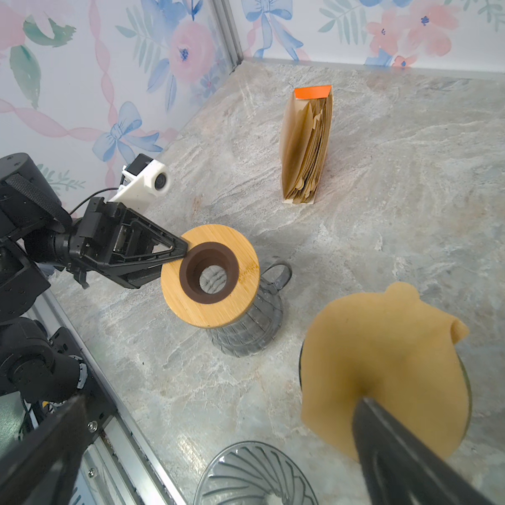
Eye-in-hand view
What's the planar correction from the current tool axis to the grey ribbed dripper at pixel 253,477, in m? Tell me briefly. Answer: About 0.034 m to the right and 0.219 m down.
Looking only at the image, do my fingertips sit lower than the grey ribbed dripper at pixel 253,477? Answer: No.
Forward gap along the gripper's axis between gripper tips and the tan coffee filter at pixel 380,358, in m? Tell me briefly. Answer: 0.087 m forward.
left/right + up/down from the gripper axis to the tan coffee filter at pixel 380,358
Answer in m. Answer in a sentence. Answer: To center the tan coffee filter at pixel 380,358 on the tool axis, the gripper moves 0.117 m to the right and 0.069 m down.
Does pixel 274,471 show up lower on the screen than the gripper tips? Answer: Yes.
